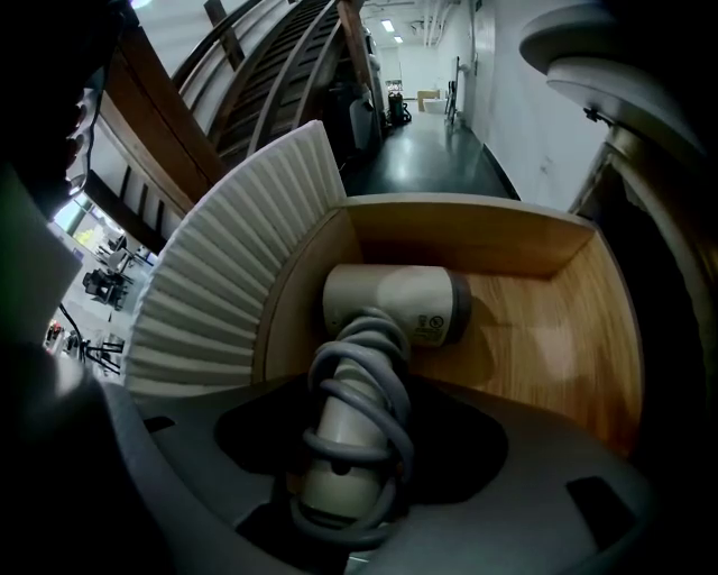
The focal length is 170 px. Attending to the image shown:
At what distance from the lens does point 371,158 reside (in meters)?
1.548

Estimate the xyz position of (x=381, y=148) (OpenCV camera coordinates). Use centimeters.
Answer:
(29.1, -170.2, 166.3)

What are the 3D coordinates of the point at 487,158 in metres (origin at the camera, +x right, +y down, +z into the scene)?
(1.371, -1.393, 1.244)

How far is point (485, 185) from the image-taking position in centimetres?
104.8

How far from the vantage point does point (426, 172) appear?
126.2 centimetres

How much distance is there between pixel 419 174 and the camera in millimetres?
1260

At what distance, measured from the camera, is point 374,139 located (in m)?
1.424

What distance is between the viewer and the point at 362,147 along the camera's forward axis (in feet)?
4.226

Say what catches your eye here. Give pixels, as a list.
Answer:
- cream hair dryer (395, 303)
- open wooden drawer (561, 326)

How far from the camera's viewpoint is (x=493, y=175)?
109.4 centimetres

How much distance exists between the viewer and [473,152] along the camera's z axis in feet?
4.437
